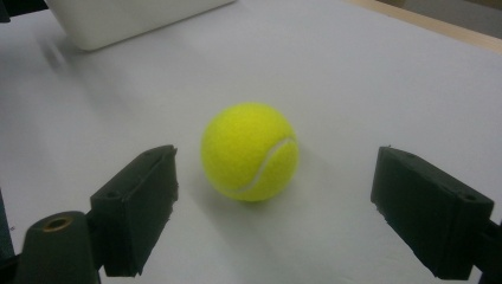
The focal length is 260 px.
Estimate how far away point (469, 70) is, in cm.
29.5
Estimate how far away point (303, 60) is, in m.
0.31
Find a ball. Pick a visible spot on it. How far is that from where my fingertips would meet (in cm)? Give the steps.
Where the fingertips would meet: at (270, 161), depth ≈ 11.2 cm
Ball: at (250, 152), depth ≈ 14.9 cm
Ahead = object depth - fingertip depth = 14.9 - 11.2 = 3.7 cm
Right of the fingertips ≈ -0.9 cm
Down from the fingertips ≈ -0.3 cm
Straight-line distance = √(ahead² + right² + down²) = √(3.7² + (-0.9)² + (-0.3)²) = 3.8 cm
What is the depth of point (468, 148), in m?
0.22
